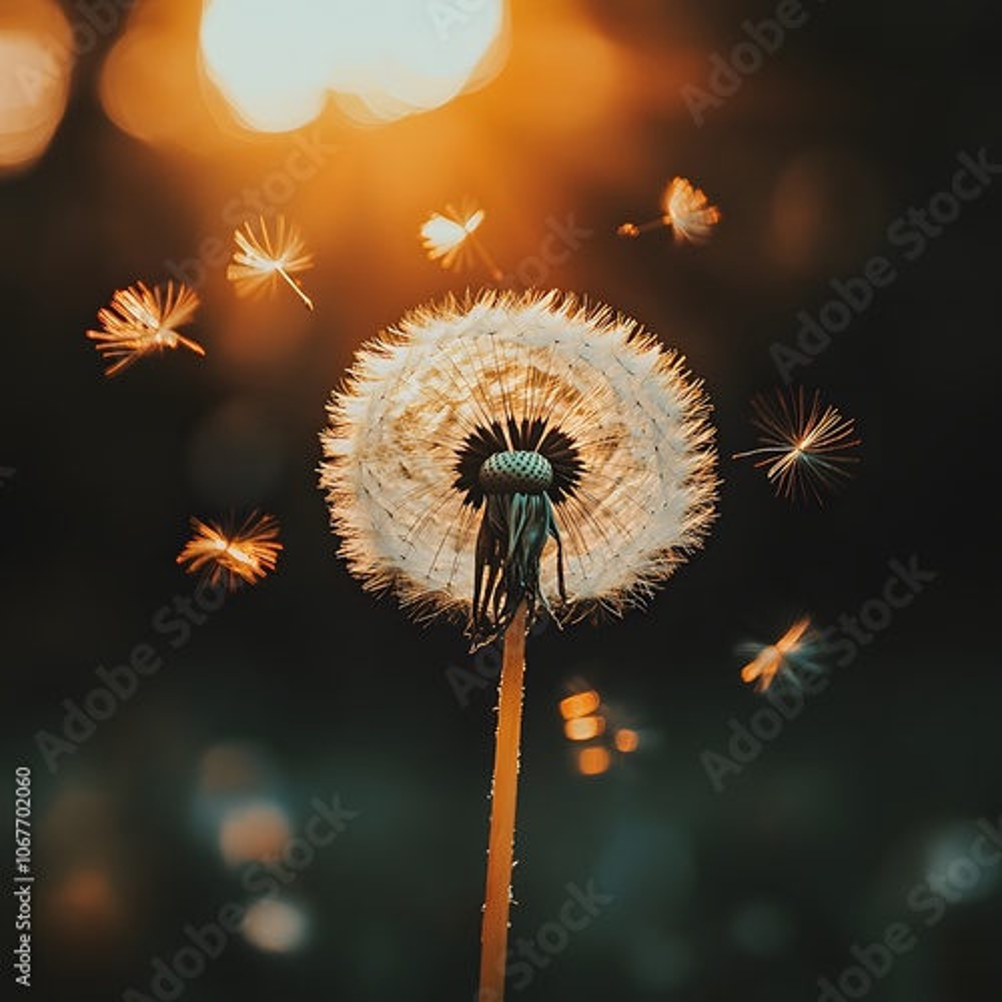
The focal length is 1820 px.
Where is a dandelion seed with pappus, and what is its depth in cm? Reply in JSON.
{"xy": [802, 443], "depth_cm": 19.7}
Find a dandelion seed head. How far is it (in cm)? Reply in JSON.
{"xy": [542, 413], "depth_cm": 18.8}
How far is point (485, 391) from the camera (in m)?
0.19
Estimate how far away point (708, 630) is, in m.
0.20
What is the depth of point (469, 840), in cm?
20.3
